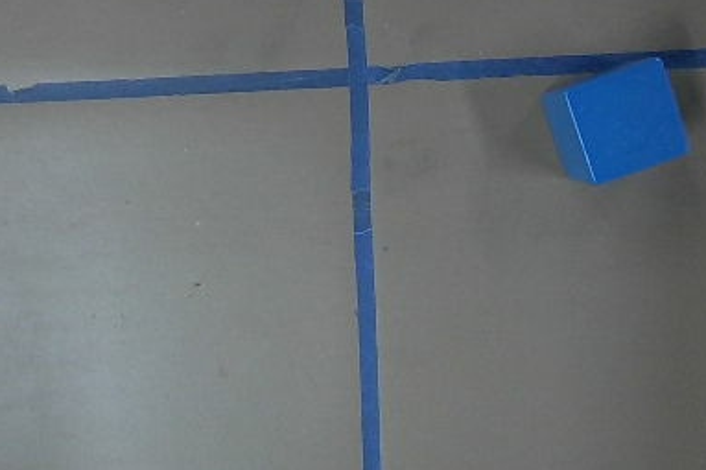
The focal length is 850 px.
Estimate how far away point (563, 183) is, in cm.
46.3
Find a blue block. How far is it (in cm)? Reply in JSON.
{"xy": [618, 128], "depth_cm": 41.0}
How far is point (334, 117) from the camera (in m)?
0.461
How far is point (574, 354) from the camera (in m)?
0.475
